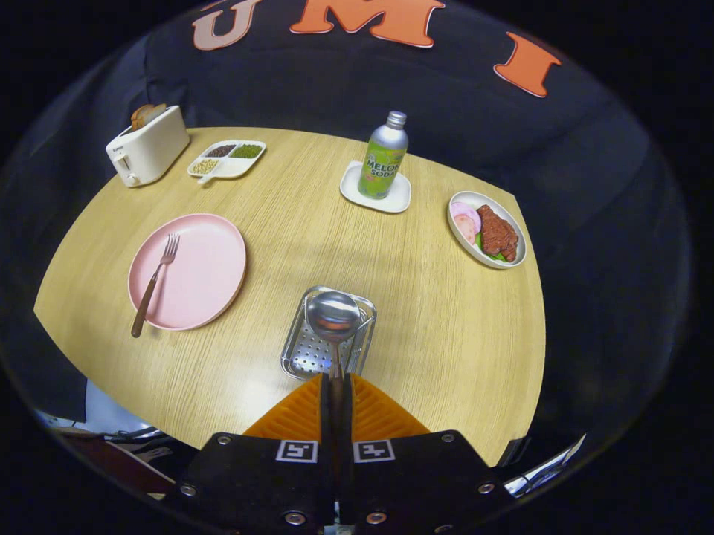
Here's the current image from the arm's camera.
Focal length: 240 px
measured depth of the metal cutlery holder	26.3 centimetres
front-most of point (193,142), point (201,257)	point (201,257)
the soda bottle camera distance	33.1 centimetres
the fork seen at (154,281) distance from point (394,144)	41.7 centimetres
